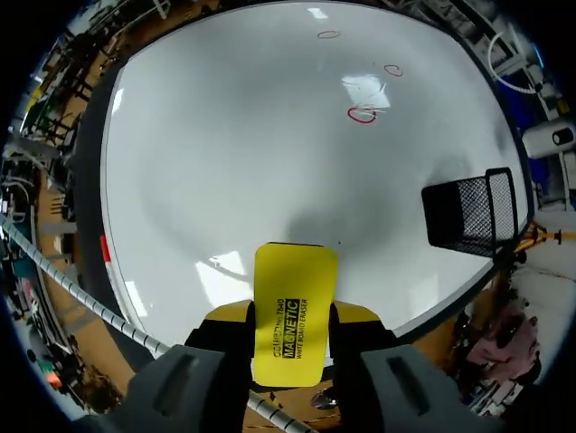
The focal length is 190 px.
Please estimate how far the point at x=212, y=304 lies from the eraser near x=294, y=312. Measure in cm. Just the number.
Answer:
12.6
Could you work out the distance between the point at x=379, y=184 and the point at x=391, y=185? Measure in cm. Just the number.
Answer:
1.5
Not the pixel distance, the real one: how far is the point at x=316, y=212 from the point at x=276, y=171? Measure in cm. Just the number.
Answer:
5.4
Can you see whether the eraser near x=294, y=312 or the point at x=344, y=175 is farther from the camera?
Answer:
point at x=344, y=175
Please tell me the depth of the point at x=276, y=171 as seen from the camera. Measure in cm. Just the number.
Answer:
17.8
Along the viewing direction, how far away is the point at x=212, y=304? Measure in cm. Just the number.
Answer:
17.5
Estimate the camera's range to the point at x=379, y=184. Measure in cm. Just the number.
Answer:
17.9
What distance separates the point at x=391, y=185 from the camera? Measure in cm. Just the number.
Answer:
17.9
